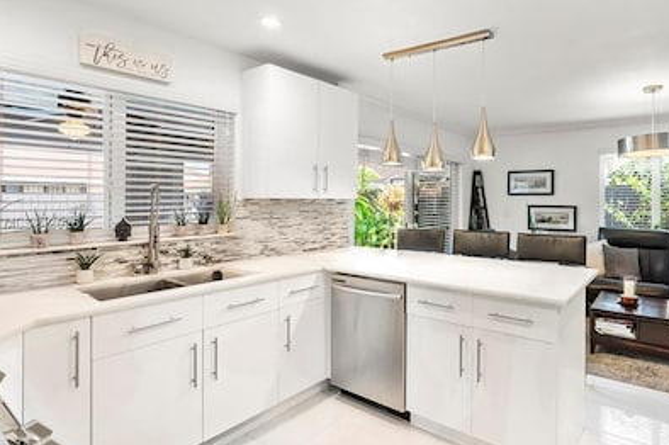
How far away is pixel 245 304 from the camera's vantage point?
237 centimetres

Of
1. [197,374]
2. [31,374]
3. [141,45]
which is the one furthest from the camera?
[141,45]

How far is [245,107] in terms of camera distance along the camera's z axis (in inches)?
121

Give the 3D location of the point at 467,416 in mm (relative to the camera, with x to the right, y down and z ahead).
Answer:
(720, 1031, 2045)

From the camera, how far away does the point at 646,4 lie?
1933 millimetres

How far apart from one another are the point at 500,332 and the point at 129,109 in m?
2.46

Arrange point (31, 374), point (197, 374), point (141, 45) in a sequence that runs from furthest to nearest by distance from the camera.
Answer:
point (141, 45)
point (197, 374)
point (31, 374)

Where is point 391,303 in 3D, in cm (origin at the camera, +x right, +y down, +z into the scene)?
(36, 48, 238)

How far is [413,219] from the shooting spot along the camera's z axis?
18.2 ft

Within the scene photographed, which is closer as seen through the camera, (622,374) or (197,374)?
(197,374)

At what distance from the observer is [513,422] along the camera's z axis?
186 centimetres

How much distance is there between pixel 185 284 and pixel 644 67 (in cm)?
372

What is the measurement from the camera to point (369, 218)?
436 cm

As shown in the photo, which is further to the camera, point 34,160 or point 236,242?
point 236,242

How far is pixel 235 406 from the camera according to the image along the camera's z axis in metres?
2.31

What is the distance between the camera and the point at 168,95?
276cm

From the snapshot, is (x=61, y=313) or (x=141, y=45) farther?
(x=141, y=45)

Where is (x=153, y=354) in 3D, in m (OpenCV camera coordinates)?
(-0.79, 0.61, 2.05)

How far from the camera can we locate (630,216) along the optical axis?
502 cm

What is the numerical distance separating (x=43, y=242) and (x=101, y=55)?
1043 millimetres

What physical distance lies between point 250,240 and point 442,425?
72.1 inches

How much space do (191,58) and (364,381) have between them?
7.75 ft

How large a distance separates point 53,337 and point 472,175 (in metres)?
5.82
